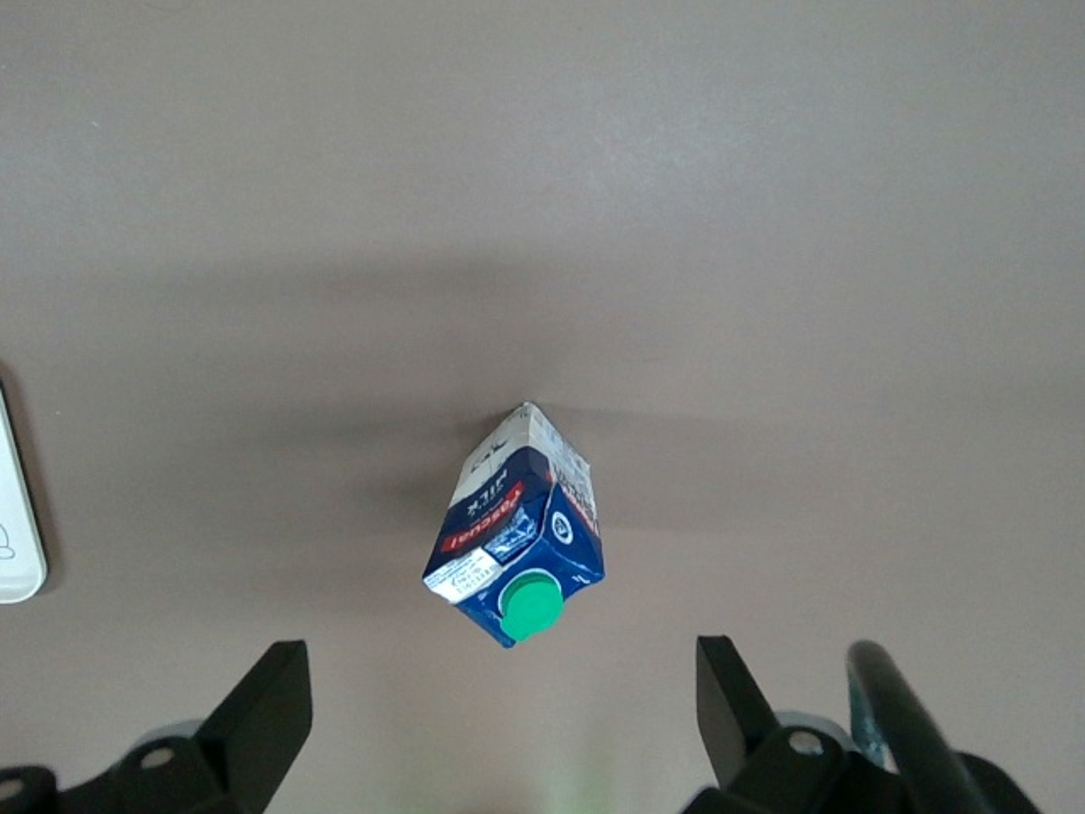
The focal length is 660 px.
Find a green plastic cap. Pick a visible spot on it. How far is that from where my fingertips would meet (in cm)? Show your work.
Where the fingertips would meet: pixel (503, 648), depth ≈ 16.4 cm
Green plastic cap: pixel (531, 606), depth ≈ 34.2 cm
Forward = object depth − fingertip depth = 34.2 − 16.4 = 17.8 cm
Right of the fingertips ≈ 0.3 cm
Down from the fingertips ≈ 4.3 cm
Straight-line distance = √(forward² + right² + down²) = √(17.8² + 0.3² + 4.3²) = 18.3 cm
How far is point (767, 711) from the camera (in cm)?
11.5
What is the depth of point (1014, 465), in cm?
53.9
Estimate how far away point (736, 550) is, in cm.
56.2
